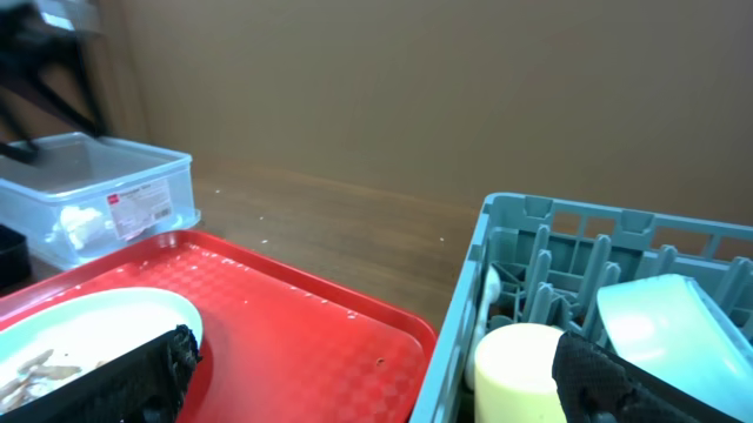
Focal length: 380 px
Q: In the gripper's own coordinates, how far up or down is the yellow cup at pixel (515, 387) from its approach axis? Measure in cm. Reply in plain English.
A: The up/down move of the end effector in its own frame that lines it up with the yellow cup at pixel (515, 387) is 8.7 cm down.
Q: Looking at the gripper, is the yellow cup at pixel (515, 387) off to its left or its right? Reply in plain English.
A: The yellow cup at pixel (515, 387) lies to the gripper's right.
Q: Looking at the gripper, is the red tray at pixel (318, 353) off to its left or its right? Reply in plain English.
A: The red tray at pixel (318, 353) lies to the gripper's left.
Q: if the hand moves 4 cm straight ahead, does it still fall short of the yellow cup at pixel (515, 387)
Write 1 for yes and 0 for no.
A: 1
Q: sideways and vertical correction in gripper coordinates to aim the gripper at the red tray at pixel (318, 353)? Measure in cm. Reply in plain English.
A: The alignment correction needed for the red tray at pixel (318, 353) in gripper coordinates is 5.0 cm left and 18.6 cm down.
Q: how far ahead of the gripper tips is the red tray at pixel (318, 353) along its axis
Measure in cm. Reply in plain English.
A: Along where the gripper points, the separation between its tips and the red tray at pixel (318, 353) is 18.3 cm.
